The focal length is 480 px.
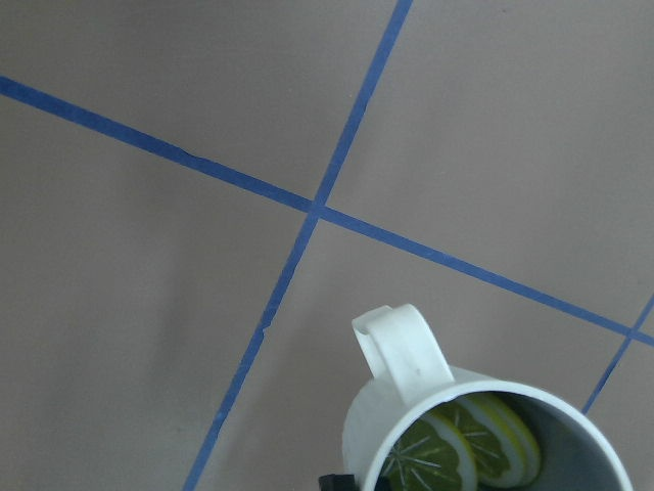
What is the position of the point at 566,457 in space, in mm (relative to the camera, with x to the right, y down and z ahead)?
(89, 78, 177)

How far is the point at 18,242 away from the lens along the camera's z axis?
0.977 ft

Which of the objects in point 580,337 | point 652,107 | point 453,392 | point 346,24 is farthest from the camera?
point 580,337

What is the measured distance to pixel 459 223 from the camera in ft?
1.29

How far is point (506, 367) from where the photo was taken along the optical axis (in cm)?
46.7

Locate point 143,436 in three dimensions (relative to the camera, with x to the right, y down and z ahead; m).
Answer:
(-0.143, 0.146, 0.369)

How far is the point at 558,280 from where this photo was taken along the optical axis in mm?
450

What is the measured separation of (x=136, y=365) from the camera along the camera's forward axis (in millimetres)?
348

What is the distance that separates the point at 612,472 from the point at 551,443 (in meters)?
0.02

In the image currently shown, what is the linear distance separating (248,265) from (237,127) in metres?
0.10

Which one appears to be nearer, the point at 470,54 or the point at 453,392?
the point at 453,392

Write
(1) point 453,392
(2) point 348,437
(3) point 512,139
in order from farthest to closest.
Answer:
1. (3) point 512,139
2. (2) point 348,437
3. (1) point 453,392

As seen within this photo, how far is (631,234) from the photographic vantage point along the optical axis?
460 millimetres

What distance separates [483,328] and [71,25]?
0.39 meters

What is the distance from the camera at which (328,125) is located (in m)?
0.33

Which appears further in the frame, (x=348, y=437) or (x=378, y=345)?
(x=348, y=437)

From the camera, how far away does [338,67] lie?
321mm

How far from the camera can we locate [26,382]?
0.33 m

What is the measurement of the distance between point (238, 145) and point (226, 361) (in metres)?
0.17

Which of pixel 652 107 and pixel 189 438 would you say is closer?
pixel 189 438

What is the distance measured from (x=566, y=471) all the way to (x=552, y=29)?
12.67 inches

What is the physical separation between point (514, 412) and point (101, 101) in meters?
0.28

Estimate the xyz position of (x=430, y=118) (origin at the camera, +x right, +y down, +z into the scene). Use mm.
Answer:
(77, -97, 355)
